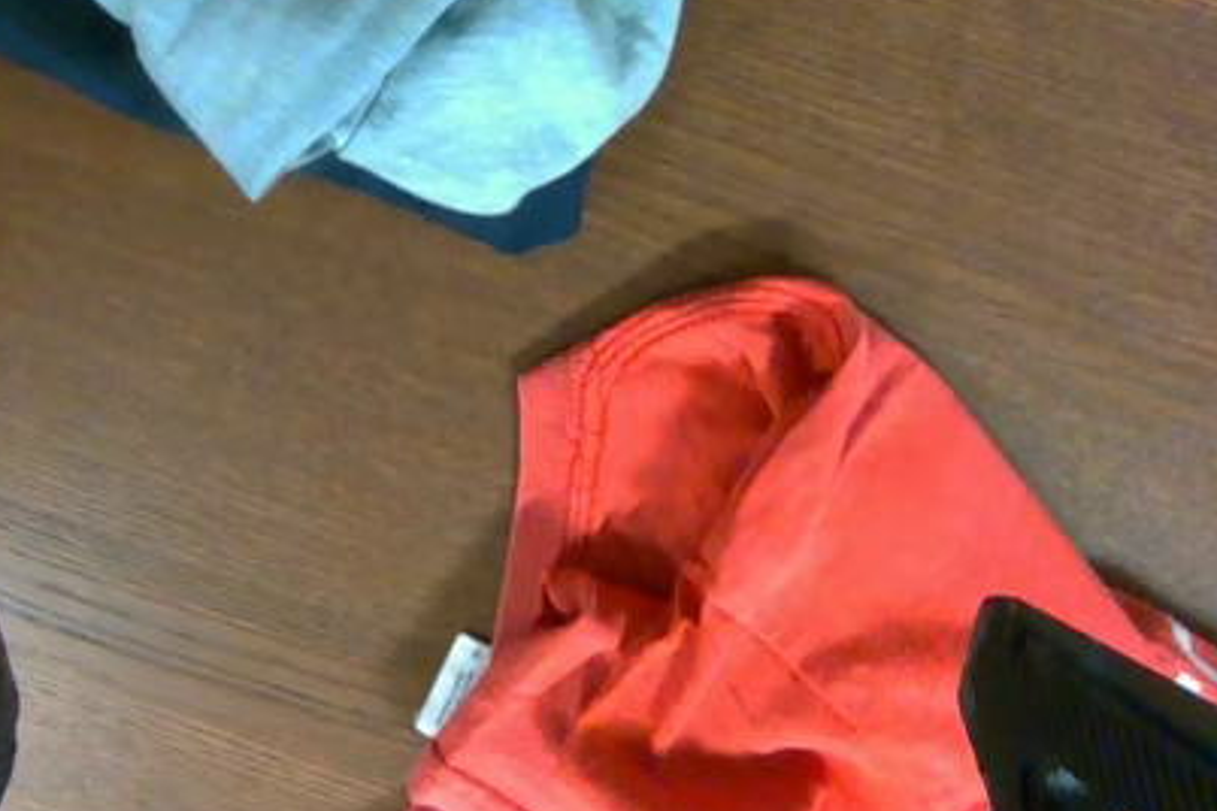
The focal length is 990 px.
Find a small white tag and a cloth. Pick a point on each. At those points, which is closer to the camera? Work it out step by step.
Small white tag: at (470, 652), depth ≈ 28.8 cm
Cloth: at (779, 515), depth ≈ 25.8 cm
Compare the depths: 25.8 < 28.8
Answer: cloth
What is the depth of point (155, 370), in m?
0.289
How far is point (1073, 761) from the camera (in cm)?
7.9
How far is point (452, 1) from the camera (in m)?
0.184
